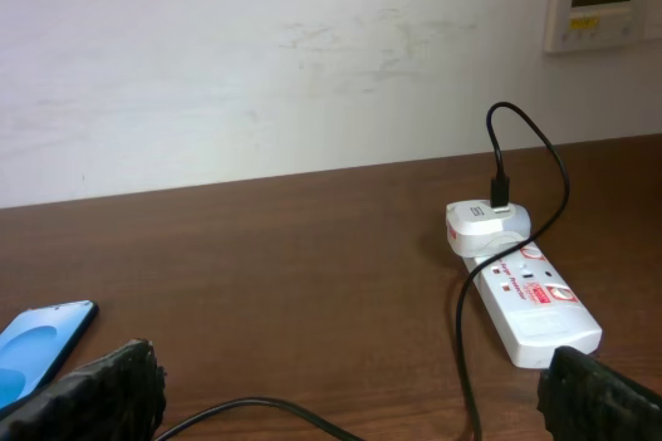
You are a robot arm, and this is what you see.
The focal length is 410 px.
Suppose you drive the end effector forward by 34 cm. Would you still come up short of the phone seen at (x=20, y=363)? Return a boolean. false
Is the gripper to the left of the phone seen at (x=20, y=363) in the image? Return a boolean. false
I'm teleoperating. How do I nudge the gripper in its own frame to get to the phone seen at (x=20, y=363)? 26.8 cm to the left; 17.1 cm down; 17.0 cm forward
